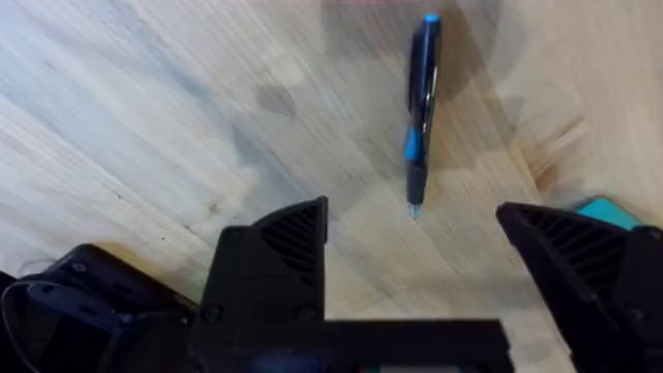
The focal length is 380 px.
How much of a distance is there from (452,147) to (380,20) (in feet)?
0.327

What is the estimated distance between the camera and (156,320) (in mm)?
304

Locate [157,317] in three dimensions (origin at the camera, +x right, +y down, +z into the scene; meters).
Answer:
(-0.137, 0.102, 0.304)

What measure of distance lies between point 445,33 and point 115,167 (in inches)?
8.54

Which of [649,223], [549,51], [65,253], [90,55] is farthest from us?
[649,223]

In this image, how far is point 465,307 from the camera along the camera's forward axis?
363mm

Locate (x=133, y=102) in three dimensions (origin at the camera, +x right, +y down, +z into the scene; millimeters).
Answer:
(-112, -51, 217)

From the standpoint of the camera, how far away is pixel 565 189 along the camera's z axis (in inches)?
11.56

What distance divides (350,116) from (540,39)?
0.400 feet

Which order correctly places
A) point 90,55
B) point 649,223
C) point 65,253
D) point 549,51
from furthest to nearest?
point 649,223, point 65,253, point 549,51, point 90,55

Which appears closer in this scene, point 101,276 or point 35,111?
point 35,111

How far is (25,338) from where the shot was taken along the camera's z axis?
11.34 inches

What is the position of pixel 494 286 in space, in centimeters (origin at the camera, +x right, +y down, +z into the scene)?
(15.5, 8.9, 35.1)

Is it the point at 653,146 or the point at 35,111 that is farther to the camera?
the point at 653,146

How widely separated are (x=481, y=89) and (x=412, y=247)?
0.133 meters

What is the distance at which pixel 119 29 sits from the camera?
196 millimetres

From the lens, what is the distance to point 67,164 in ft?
0.764

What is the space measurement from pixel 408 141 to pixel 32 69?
0.219m

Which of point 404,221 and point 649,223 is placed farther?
point 649,223

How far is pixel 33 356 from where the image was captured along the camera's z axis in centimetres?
29.1

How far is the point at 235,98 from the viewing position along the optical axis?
224 millimetres

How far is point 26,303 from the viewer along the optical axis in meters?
0.285

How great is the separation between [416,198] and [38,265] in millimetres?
278
